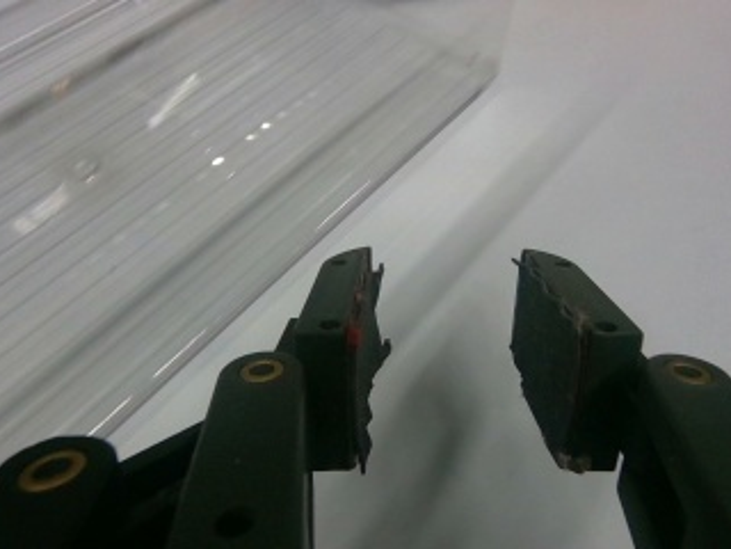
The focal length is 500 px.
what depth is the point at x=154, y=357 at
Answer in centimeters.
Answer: 13.7 cm
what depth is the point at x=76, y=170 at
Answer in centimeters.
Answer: 16.9 cm
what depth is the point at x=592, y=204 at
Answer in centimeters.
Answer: 15.4 cm
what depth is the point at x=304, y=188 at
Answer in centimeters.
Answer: 16.3 cm
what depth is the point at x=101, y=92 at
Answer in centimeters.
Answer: 18.9 cm
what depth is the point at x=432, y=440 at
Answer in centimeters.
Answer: 12.2 cm
